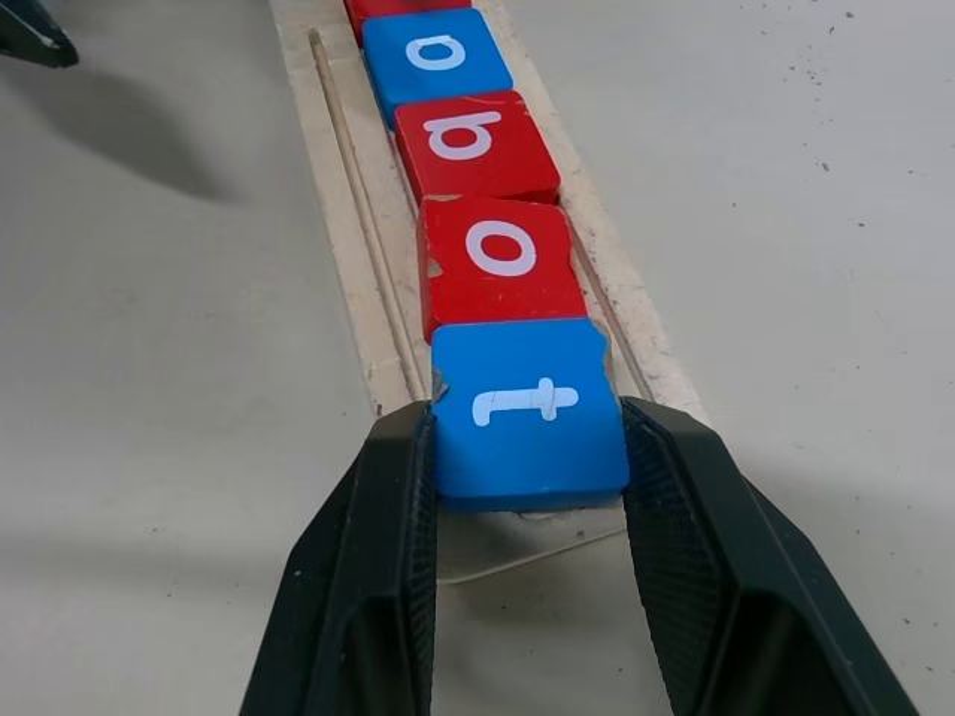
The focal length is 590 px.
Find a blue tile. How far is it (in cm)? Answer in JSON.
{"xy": [528, 433], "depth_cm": 8.8}
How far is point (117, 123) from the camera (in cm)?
14.2
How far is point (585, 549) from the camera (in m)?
0.102
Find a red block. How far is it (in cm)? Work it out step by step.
Location: (475, 145)
Opposite edges: (399, 146), (545, 146)
Apparent span = 545 - 399 = 146 px
Actual span ~ 3.1 cm
Depth = focal length * actual span / apparent span = 590 * 3.1 / 146 = 12.5 cm
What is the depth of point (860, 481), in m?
0.112
